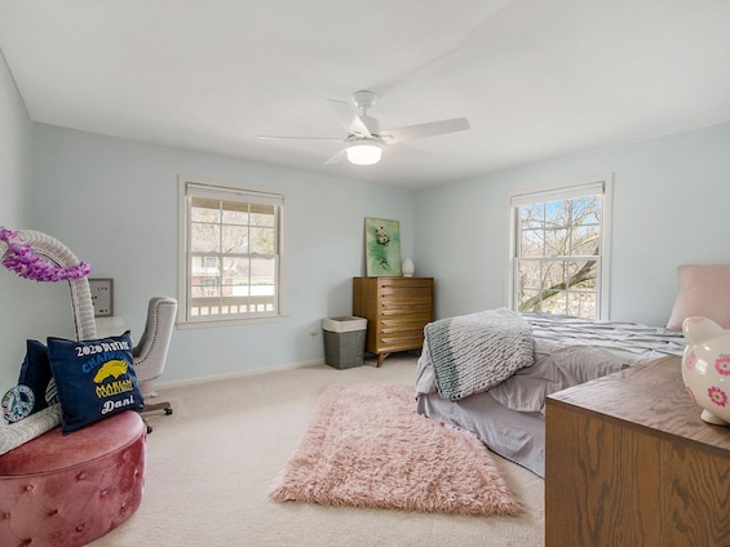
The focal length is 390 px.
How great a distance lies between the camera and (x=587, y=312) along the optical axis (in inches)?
150

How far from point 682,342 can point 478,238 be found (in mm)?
2511

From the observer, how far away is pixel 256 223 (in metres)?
4.20

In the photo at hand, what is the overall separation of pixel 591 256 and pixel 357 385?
256 centimetres

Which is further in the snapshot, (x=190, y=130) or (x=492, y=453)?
(x=190, y=130)

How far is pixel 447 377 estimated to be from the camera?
8.67 ft

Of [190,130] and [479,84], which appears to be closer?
[479,84]

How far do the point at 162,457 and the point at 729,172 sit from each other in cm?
439

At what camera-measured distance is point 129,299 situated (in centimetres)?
342

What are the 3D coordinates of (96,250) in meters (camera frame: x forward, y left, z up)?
(3.28, 2.30, 0.19)

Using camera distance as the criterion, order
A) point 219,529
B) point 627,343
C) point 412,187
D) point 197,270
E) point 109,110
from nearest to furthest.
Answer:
point 219,529
point 627,343
point 109,110
point 197,270
point 412,187

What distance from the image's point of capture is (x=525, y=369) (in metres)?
2.29

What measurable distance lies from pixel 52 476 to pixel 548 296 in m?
4.16

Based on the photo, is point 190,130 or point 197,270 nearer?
point 190,130

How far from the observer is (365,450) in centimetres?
236

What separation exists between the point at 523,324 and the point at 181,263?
3.06 m

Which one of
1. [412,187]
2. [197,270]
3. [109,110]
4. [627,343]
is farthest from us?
[412,187]

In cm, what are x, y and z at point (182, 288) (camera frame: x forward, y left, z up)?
(370, 176, -14)

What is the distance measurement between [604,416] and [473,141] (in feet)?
9.67

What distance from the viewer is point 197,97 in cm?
256

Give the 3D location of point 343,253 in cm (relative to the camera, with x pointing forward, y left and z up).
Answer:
(480, 28, 25)

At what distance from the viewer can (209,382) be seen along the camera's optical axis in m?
3.79

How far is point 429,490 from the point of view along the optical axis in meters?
1.96
